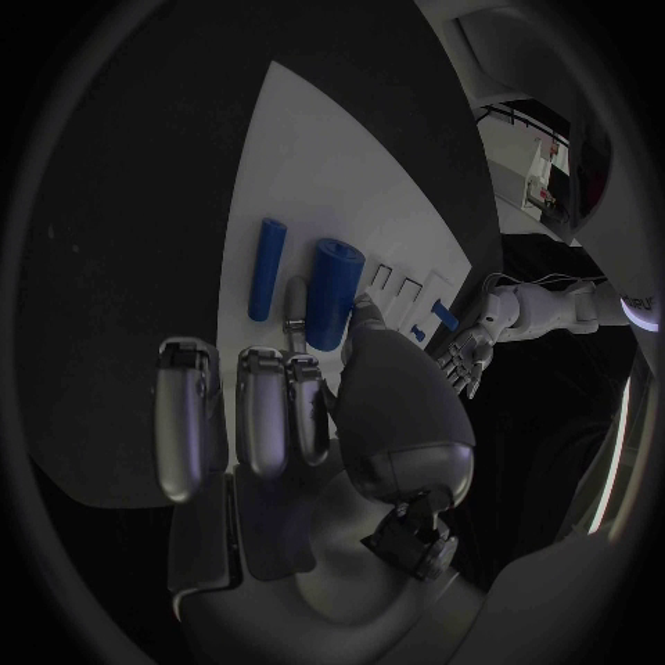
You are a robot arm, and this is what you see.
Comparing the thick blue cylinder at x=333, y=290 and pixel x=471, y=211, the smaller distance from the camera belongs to the thick blue cylinder at x=333, y=290.
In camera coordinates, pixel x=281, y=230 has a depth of 9 cm.
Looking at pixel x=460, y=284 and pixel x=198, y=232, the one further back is pixel x=460, y=284.
